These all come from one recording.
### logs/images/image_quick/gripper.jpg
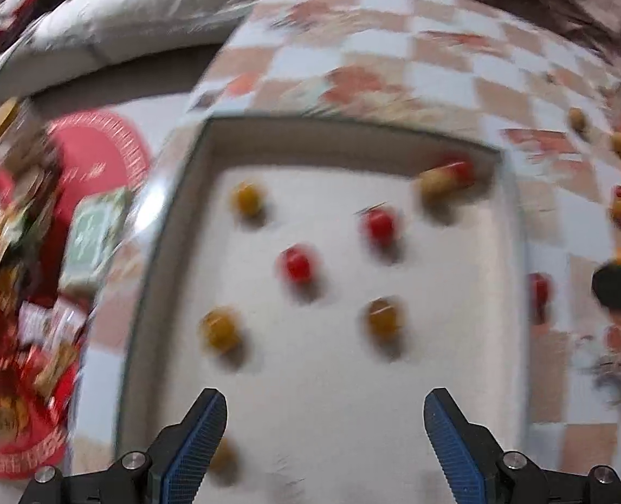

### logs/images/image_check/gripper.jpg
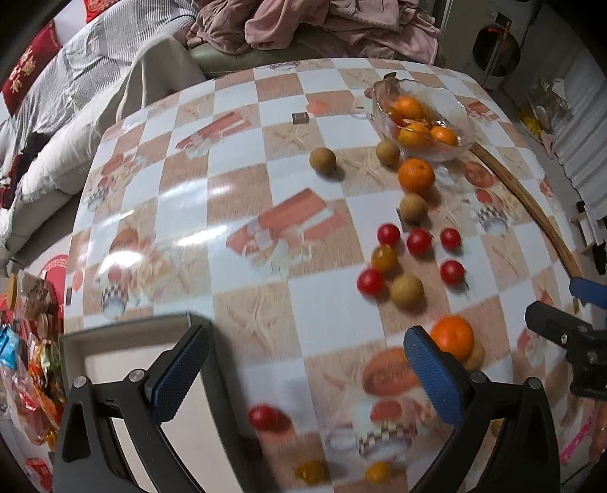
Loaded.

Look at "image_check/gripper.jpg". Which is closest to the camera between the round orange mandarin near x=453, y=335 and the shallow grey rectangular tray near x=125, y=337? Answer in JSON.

{"result": "round orange mandarin"}

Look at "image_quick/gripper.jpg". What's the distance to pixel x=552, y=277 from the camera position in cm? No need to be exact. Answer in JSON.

{"result_cm": 19}

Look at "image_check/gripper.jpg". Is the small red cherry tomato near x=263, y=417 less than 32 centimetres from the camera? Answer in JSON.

{"result": true}

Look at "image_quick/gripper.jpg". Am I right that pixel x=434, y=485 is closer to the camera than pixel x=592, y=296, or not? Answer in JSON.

{"result": true}

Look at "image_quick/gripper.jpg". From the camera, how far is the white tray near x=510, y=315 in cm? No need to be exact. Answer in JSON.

{"result_cm": 17}

